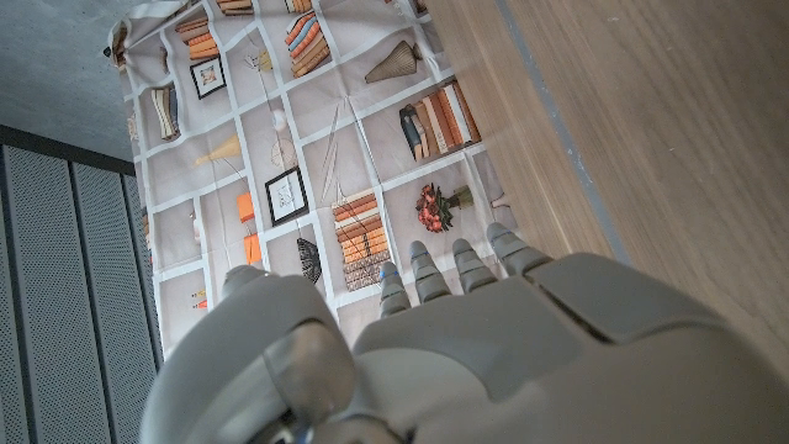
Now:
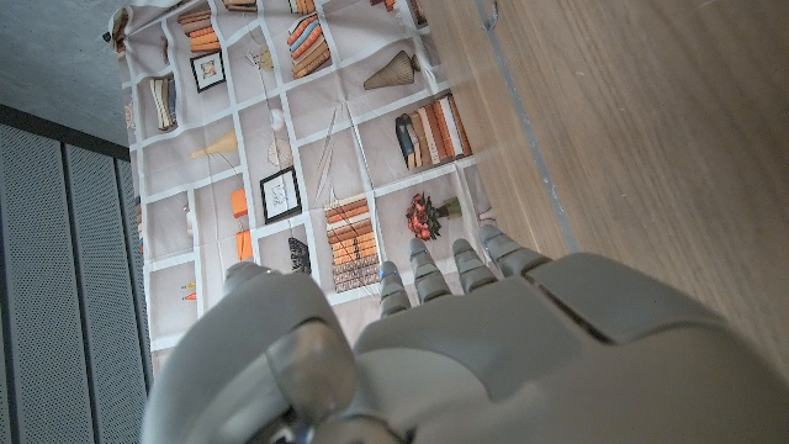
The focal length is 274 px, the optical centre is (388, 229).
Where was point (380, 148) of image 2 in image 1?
[385, 141]
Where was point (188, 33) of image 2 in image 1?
[186, 42]
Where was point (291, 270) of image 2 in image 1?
[299, 272]
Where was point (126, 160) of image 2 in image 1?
[132, 175]
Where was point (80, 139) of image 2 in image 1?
[87, 157]
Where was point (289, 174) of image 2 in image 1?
[294, 174]
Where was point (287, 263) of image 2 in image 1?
[297, 264]
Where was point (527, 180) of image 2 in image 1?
[546, 156]
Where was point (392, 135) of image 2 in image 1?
[397, 127]
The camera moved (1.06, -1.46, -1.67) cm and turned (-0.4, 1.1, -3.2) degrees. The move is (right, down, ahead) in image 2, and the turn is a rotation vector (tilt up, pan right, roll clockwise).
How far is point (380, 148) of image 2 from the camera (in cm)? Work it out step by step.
Same point in image 1: (385, 141)
Lens distortion: small
Without the rotation = (385, 141) rotated by (0.4, -1.1, 3.2) degrees = (385, 139)
Shift in y = 139 - 148 = -9 px, too small to triangulate
Estimated depth ≈ 62.2 cm
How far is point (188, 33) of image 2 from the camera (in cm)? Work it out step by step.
Same point in image 1: (186, 42)
Lens distortion: small, but non-square pixels can throw off triangulation
Estimated depth ≈ 79.6 cm
